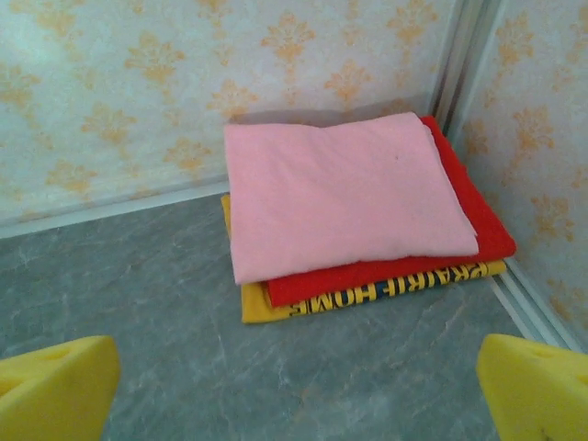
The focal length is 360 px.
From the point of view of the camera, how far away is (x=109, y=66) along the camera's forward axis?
359mm

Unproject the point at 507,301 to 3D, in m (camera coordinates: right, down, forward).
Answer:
(0.210, 0.084, 0.357)

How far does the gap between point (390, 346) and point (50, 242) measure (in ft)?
1.30

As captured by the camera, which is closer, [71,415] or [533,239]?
[71,415]

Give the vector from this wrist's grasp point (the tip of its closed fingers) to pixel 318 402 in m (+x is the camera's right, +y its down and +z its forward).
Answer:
(0.017, 0.119, 0.204)

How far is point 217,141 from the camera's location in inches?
17.89

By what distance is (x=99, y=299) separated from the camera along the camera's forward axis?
0.37 m

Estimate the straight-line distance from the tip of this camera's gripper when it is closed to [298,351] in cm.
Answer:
24.7

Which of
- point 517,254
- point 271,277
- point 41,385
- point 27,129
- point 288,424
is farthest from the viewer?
point 517,254

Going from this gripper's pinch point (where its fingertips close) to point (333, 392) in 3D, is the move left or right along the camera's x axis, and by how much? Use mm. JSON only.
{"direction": "right", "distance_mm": 30}

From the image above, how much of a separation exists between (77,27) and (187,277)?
261mm

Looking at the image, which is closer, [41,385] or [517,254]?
[41,385]

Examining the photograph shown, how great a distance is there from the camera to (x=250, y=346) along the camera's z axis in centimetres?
33.0

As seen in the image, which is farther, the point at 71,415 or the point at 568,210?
the point at 568,210

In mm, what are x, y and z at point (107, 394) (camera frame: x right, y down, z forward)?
(-47, 44, 89)

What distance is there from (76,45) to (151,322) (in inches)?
10.85

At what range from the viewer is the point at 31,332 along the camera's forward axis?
0.35 meters

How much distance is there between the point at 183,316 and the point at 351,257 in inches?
6.87

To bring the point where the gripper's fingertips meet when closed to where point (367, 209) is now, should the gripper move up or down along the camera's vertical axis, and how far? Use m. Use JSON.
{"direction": "up", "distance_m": 0.043}

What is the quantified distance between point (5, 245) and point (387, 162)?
0.45 meters

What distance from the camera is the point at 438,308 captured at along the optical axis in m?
0.35

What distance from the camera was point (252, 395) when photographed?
0.30 meters

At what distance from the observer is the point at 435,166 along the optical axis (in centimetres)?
38.6

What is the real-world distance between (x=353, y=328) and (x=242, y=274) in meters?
0.12

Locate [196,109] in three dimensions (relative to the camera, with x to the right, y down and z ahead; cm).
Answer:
(-11.8, -12.5, 41.7)

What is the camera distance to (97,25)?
0.33 metres

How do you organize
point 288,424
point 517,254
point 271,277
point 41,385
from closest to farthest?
point 41,385 → point 288,424 → point 271,277 → point 517,254
